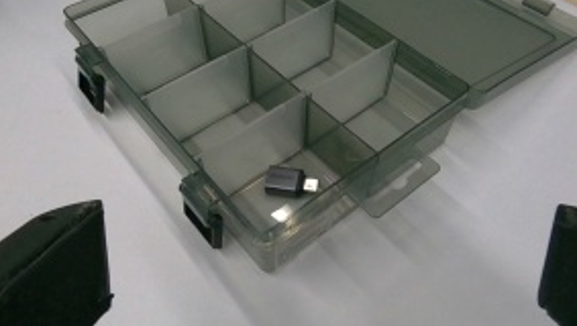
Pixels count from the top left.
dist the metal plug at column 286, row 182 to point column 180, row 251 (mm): 62
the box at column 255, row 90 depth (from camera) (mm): 254
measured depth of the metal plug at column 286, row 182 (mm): 222
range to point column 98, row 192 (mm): 231
